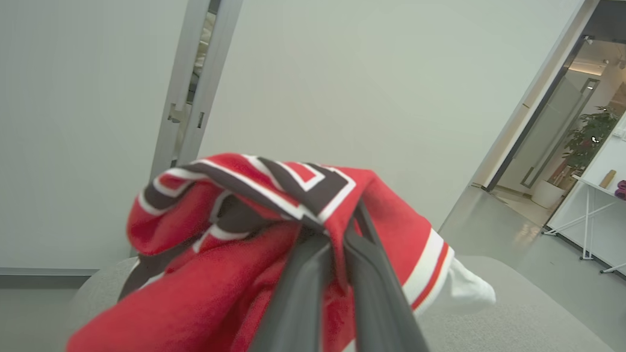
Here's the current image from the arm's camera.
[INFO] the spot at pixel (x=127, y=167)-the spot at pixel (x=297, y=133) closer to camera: The spot at pixel (x=127, y=167).
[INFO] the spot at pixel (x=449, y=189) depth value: 1.103 meters.
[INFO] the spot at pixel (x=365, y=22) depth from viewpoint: 0.657 meters.
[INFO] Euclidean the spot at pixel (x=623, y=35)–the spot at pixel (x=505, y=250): 2.965 meters.
